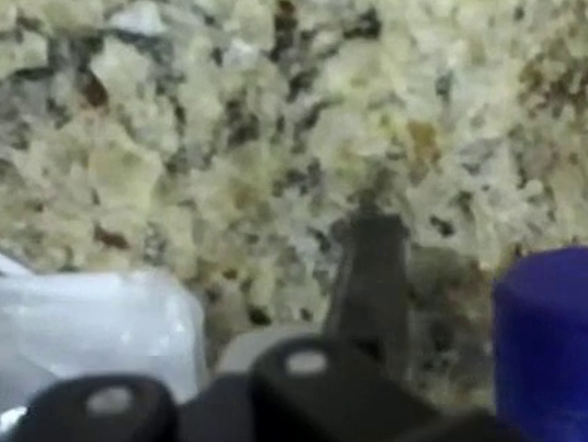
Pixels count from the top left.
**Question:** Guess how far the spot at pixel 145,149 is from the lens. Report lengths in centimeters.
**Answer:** 19.1 cm.

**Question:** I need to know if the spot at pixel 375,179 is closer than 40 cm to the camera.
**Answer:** Yes.

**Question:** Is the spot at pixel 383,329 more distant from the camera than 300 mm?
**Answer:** No.

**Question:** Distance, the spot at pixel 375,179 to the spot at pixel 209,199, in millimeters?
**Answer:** 28 mm.

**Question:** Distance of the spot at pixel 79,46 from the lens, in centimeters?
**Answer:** 18.5 cm.

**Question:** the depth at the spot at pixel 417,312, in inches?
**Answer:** 7.9 in.

